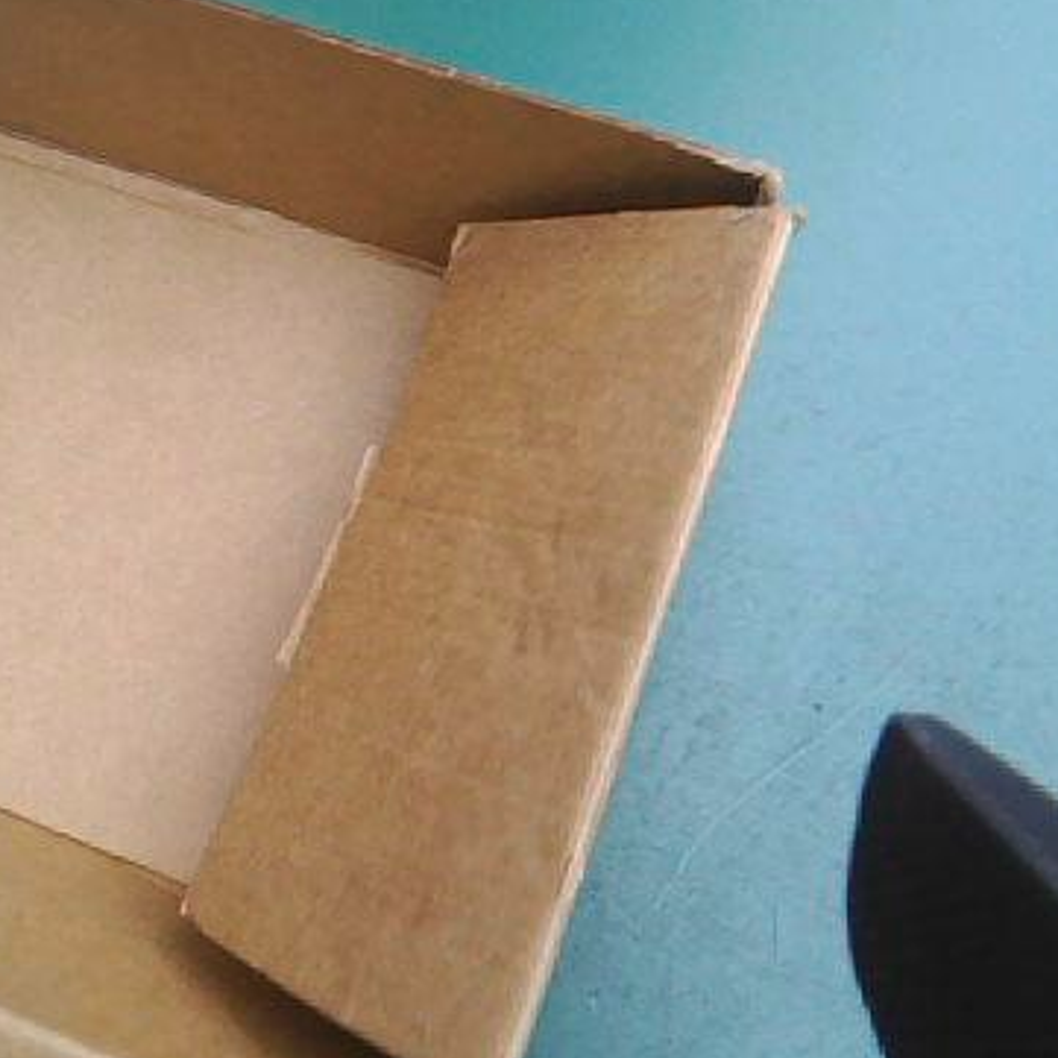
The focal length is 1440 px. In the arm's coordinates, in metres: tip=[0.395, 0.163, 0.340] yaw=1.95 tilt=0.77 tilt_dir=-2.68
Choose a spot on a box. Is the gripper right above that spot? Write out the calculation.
Box: at (200, 394)
Where the gripper would land: (457, 964)
Gap right in the image ≈ -0.072 m
Gap up in the image ≈ 0.148 m
Image right, in the arm's axes = (cos(yaw), sin(yaw)) = (cos(1.95), sin(1.95)) = (-0.370, 0.929)
Image up, in the arm's axes = (-sin(yaw), cos(yaw)) = (-0.929, -0.370)
Move = gap right · image right + gap up · image up = -0.072 · (-0.370, 0.929) + 0.148 · (-0.929, -0.370) = (-0.111, -0.122) m
New position = tip + move = (0.395, 0.163) + (-0.111, -0.122) = (0.284, 0.041) m
Distance to move = √((-0.111)² + (-0.122)²) = 0.165 m
Lined up (within 0.02 m)? 0.165 ≥ 0.02, so no
